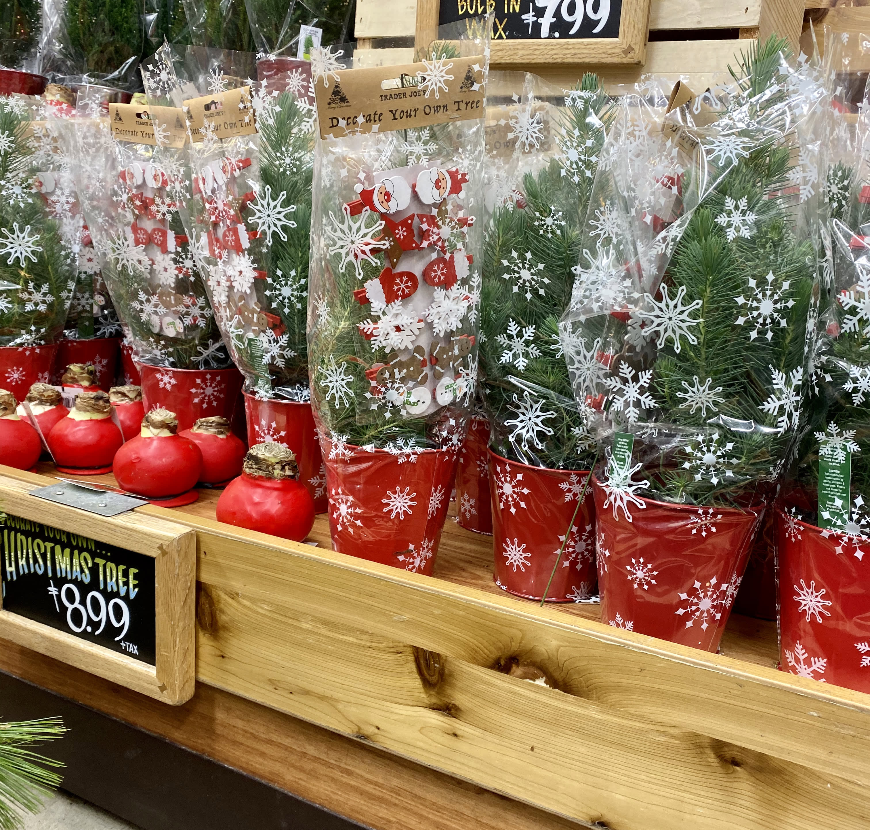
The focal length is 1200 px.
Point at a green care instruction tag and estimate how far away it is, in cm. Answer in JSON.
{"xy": [834, 491], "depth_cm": 91.1}
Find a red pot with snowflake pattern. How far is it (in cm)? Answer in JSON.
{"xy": [671, 566], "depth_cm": 95.3}
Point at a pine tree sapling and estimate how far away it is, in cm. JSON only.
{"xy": [695, 339], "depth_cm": 91.9}
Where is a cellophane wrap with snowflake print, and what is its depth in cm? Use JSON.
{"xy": [395, 304], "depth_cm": 99.9}
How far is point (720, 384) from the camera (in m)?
0.924
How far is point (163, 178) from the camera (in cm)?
128.1
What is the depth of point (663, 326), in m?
0.931
